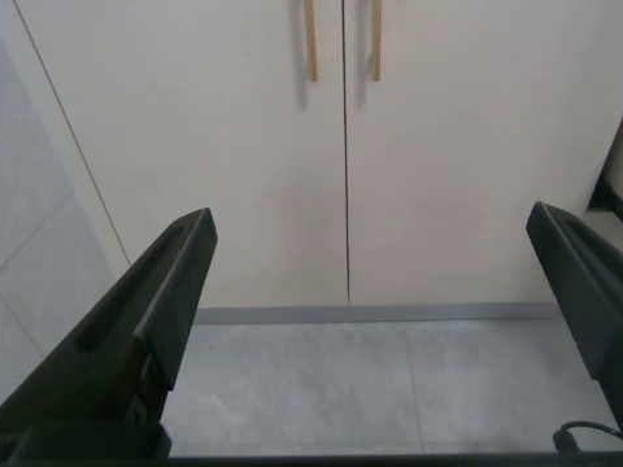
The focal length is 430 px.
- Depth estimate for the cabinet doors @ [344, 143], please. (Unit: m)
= 0.636
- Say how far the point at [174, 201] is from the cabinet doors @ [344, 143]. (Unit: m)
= 0.302
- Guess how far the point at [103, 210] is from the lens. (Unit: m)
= 0.739
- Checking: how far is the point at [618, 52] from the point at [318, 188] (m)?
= 0.461
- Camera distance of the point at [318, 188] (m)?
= 0.691
